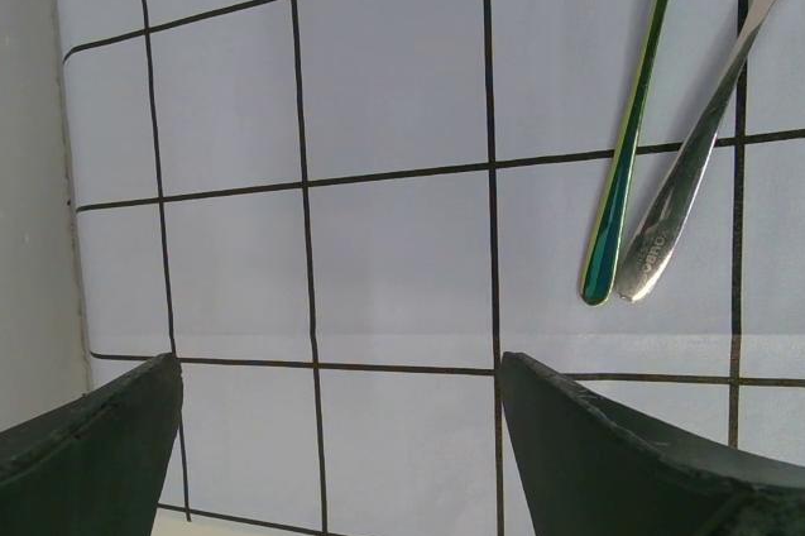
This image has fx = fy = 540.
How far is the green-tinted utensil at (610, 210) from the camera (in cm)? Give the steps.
True size ≈ 9.2 cm
Opposite edges: (592, 305), (642, 49)
Apparent size = √((642 - 592)² + (305 - 49)²) = 261 px
Depth = focal length · true size / apparent size = 540 · 9.2 / 261 = 19.0 cm
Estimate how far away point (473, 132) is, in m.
0.21
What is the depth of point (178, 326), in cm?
28.2
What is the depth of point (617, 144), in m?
0.20
